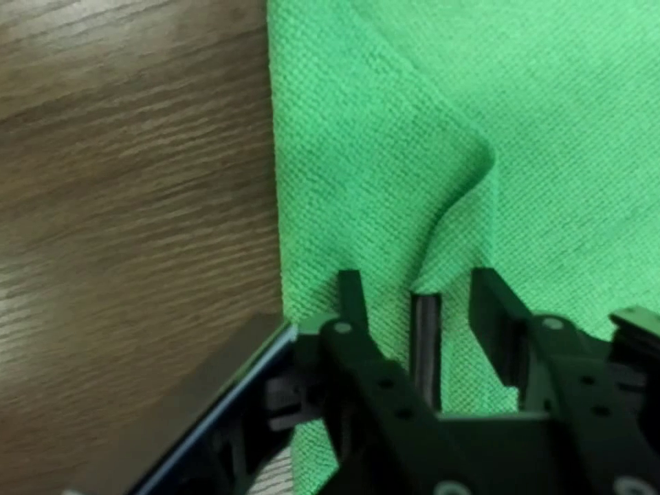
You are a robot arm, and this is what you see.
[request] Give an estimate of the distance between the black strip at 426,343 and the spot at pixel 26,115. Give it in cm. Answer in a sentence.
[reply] The estimated distance from the spot at pixel 26,115 to the black strip at 426,343 is 14.8 centimeters.
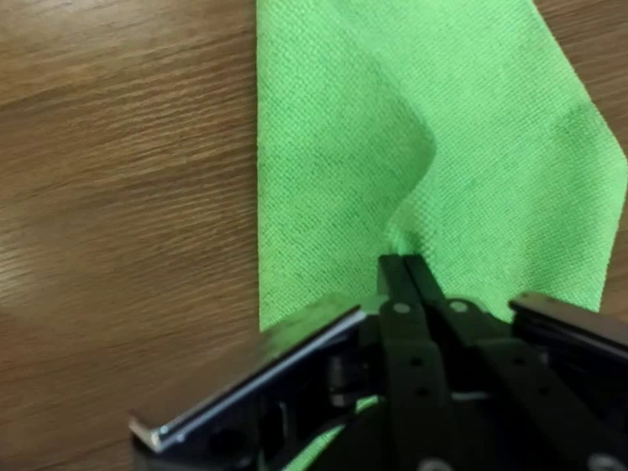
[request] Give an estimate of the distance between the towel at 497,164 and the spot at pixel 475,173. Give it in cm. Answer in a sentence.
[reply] The estimated distance from the spot at pixel 475,173 to the towel at 497,164 is 1.1 centimeters.
